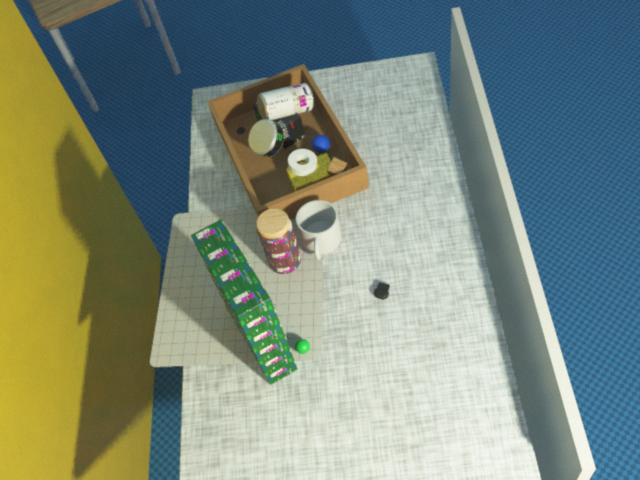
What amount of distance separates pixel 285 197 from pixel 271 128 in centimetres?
18.8

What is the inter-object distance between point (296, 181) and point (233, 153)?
16.4 centimetres

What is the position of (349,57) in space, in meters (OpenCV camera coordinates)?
(0.124, -0.764, 3.026)

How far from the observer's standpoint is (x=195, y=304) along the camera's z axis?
1545mm

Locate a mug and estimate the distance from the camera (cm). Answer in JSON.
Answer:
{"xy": [317, 222], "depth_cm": 161.8}

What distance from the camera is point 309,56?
10.046ft

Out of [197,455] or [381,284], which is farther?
[381,284]

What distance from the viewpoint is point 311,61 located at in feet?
9.984

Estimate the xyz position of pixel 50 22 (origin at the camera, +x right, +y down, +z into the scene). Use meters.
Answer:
(-0.996, -0.804, 2.672)

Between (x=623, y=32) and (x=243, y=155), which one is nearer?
(x=243, y=155)

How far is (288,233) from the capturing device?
1454 mm

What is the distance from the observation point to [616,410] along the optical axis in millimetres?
2060

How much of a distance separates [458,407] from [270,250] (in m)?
0.481

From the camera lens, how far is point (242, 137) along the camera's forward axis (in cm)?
179.6

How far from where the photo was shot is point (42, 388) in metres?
1.555

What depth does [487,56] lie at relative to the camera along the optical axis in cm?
292.2

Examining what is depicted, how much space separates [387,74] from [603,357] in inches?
42.00

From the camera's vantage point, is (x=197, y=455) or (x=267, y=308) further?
(x=197, y=455)
